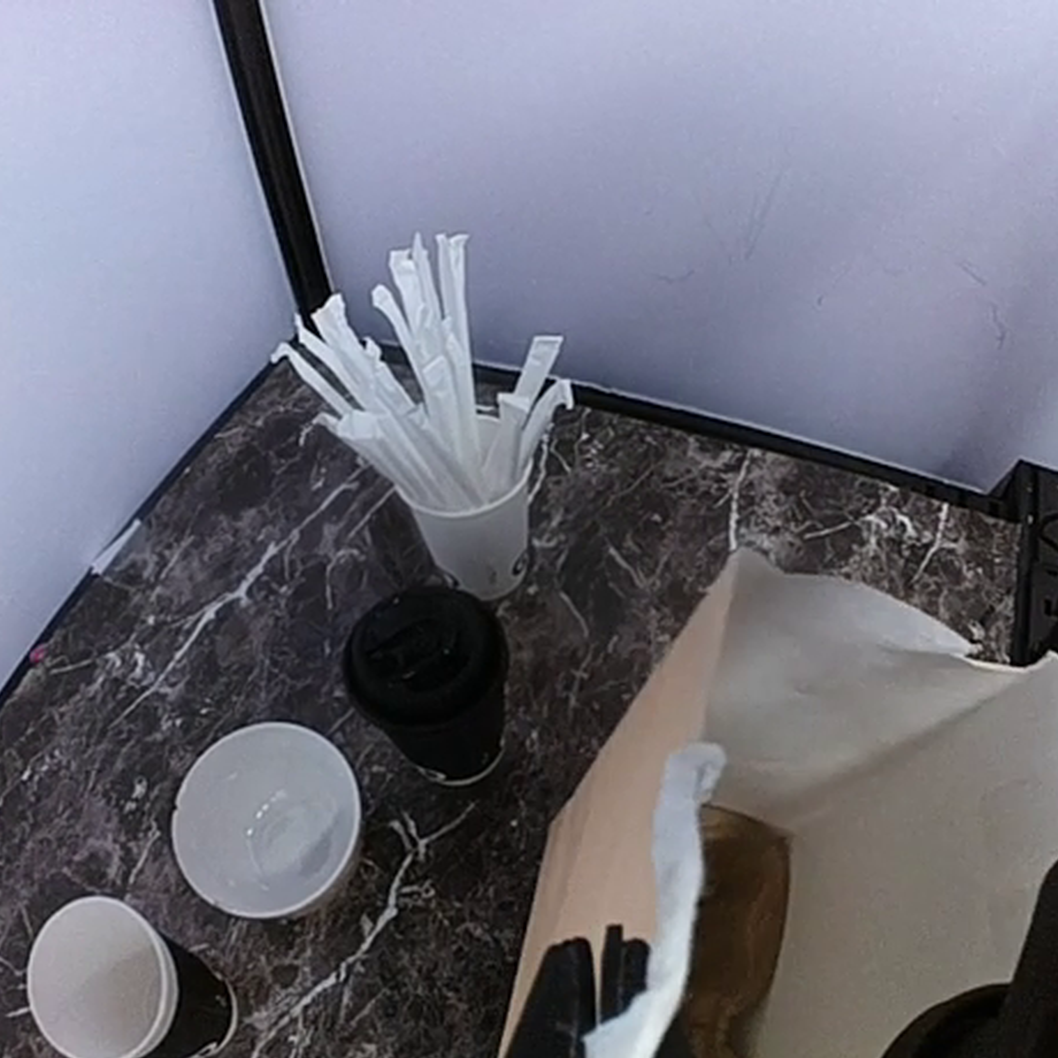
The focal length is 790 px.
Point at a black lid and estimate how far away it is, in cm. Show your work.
Position in the image: (424, 656)
Edge pixels: (349, 681), (501, 630)
Size in the image = √((501 − 349)² + (681 − 630)²) = 160 px
True size ≈ 8.3 cm
Distance = focal length × true size / size in the image = 790 × 8.3 / 160 = 41.0 cm
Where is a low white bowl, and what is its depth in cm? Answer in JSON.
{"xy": [265, 822], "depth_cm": 43.8}
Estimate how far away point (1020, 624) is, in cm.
52.2
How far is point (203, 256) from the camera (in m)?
0.641
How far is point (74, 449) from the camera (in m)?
0.565
